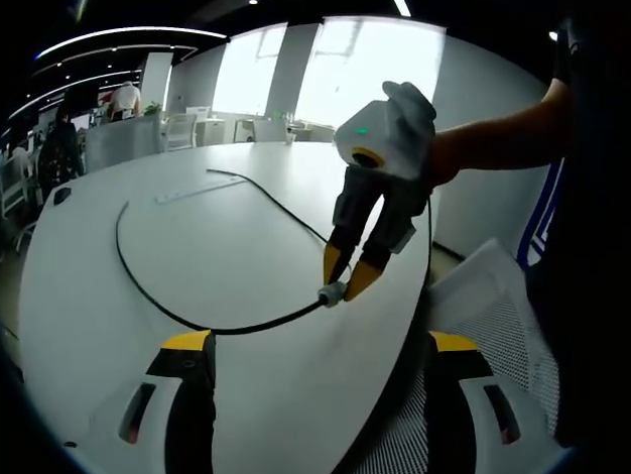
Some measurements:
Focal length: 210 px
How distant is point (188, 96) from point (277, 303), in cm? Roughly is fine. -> 649 cm
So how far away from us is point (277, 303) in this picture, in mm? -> 280 mm
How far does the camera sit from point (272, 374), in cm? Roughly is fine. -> 19 cm
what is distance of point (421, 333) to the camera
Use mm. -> 288 mm
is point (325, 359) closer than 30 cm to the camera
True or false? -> true
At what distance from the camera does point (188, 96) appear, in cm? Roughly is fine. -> 413 cm
